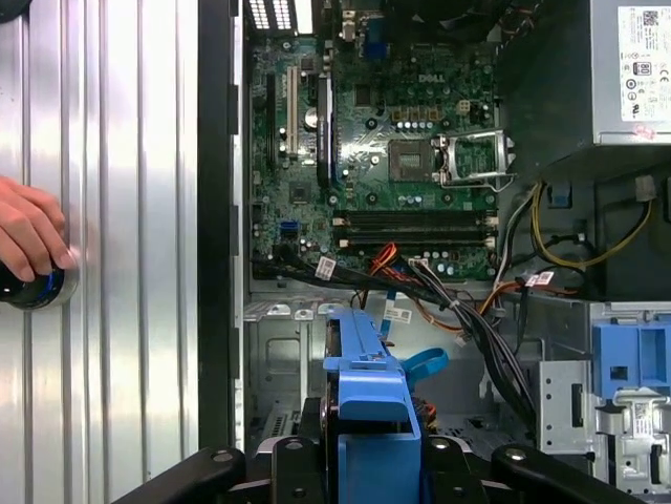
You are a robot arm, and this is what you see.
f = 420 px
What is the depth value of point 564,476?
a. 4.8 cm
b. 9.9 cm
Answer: b
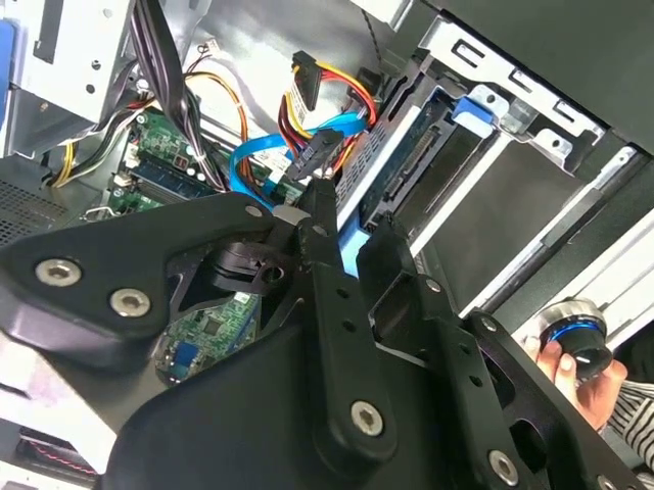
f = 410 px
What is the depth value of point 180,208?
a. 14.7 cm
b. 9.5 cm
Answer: b
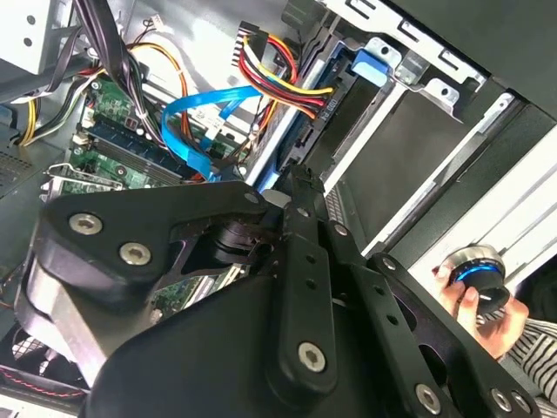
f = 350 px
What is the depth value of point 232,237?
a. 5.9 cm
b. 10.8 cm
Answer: b
